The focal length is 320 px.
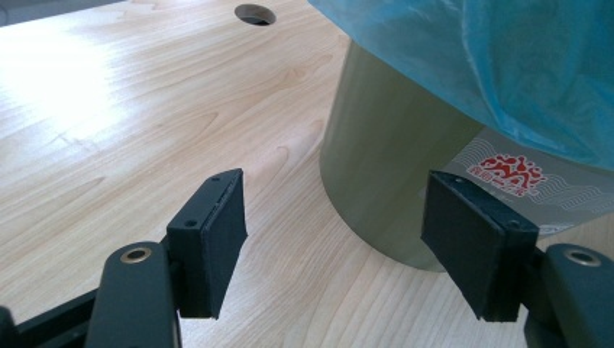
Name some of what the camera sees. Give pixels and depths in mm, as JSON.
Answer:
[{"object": "pale olive bin", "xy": [391, 152], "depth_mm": 167}]

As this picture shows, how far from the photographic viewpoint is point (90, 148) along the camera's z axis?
0.22m

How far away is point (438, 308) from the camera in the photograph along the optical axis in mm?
206

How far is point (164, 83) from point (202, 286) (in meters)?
0.24

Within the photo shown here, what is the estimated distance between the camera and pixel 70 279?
16.8 centimetres

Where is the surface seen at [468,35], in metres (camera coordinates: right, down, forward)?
(0.054, -0.047, 0.105)

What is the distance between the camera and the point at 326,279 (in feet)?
0.66

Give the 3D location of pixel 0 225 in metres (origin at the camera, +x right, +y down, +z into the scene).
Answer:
(-0.172, 0.029, 0.175)

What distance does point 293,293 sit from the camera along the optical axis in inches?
7.47

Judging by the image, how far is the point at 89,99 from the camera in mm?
241

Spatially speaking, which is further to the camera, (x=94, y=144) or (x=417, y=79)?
(x=94, y=144)

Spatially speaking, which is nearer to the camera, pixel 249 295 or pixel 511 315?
pixel 511 315

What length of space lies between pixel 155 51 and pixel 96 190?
156 mm

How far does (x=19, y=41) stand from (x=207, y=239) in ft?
1.04

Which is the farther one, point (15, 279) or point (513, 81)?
point (15, 279)

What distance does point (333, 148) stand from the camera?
214 mm

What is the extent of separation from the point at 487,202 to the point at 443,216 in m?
0.01

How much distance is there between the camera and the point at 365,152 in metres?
0.18
